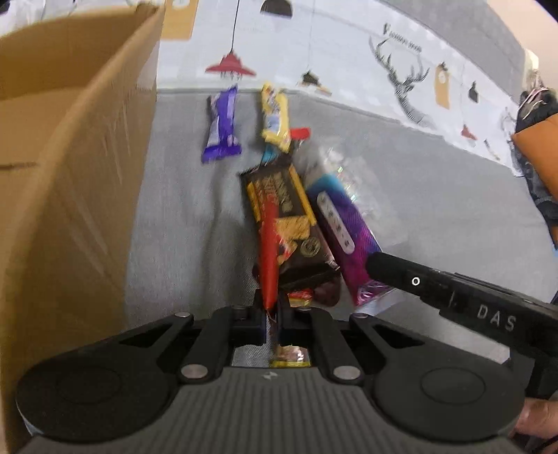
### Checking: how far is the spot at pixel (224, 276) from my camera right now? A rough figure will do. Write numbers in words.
nineteen centimetres

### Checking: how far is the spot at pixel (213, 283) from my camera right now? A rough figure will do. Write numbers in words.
nineteen centimetres

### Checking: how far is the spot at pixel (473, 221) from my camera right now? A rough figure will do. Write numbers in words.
thirty-four centimetres

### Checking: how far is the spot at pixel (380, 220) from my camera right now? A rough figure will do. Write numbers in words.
twenty-seven centimetres

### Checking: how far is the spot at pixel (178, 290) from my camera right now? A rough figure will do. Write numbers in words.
eighteen centimetres

